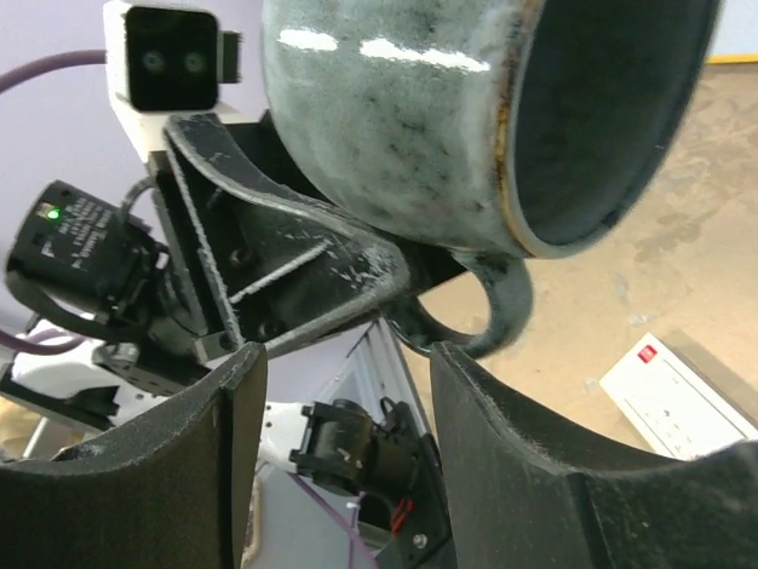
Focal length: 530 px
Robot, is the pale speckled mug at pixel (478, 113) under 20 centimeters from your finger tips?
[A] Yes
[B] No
A
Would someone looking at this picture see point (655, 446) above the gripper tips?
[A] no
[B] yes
A
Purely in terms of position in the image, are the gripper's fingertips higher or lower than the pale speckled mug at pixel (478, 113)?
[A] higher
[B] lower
B
